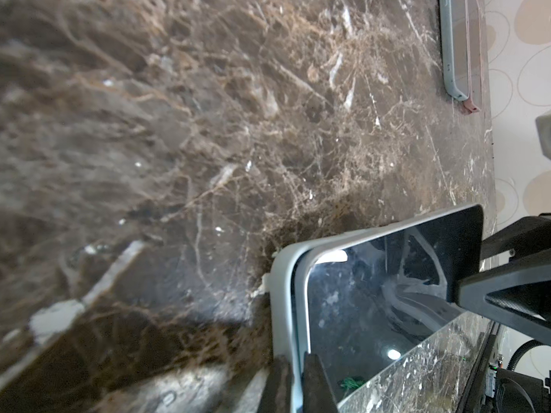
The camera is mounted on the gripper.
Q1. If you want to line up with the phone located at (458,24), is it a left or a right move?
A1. right

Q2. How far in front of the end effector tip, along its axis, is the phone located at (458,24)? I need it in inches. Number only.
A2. 11.7

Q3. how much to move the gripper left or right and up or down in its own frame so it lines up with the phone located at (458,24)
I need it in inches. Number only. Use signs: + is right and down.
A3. (7.5, -5.8)

